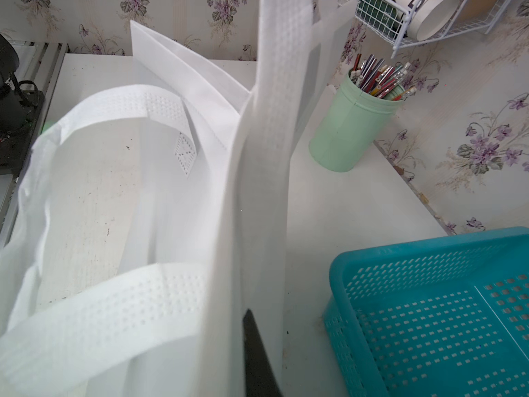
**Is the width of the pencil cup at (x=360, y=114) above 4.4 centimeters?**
Yes

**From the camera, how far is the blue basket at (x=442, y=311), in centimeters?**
34.0 centimeters

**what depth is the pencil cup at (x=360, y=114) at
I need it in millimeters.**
387 millimeters

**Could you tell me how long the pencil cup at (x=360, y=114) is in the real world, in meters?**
0.148 meters

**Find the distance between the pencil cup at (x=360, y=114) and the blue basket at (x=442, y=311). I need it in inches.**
12.0 inches

